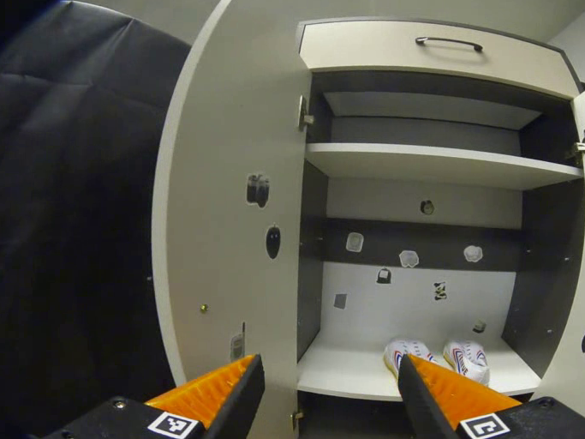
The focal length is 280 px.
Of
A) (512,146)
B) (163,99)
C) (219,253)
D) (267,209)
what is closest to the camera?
(219,253)

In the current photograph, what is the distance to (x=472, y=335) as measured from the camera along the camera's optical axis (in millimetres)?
539

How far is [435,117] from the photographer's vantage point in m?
0.550

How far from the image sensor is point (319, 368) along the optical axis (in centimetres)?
45.8

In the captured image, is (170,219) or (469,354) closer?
(170,219)

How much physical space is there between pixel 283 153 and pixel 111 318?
1.906ft

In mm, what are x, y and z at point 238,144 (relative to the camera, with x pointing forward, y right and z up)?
(234, -49, 76)

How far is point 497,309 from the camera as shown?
51.9 centimetres

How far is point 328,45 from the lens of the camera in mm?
388

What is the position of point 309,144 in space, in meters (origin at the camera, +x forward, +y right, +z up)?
(0.430, 0.025, 0.139)

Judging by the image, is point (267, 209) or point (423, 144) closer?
point (267, 209)

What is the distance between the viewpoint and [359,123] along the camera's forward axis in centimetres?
63.5

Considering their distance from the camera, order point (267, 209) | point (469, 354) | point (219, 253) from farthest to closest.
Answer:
point (469, 354) → point (267, 209) → point (219, 253)

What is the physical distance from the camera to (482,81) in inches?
12.75

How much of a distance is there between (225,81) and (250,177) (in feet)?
0.348

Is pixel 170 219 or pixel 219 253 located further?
pixel 219 253

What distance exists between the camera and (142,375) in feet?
1.823

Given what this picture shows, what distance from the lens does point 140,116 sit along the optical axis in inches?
23.00

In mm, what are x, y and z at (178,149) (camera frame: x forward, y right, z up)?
(165, -76, 52)

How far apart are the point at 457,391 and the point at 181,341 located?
17.2cm

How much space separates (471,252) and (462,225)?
7.8 cm

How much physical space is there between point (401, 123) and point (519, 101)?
0.301m

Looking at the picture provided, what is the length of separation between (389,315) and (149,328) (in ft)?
2.110
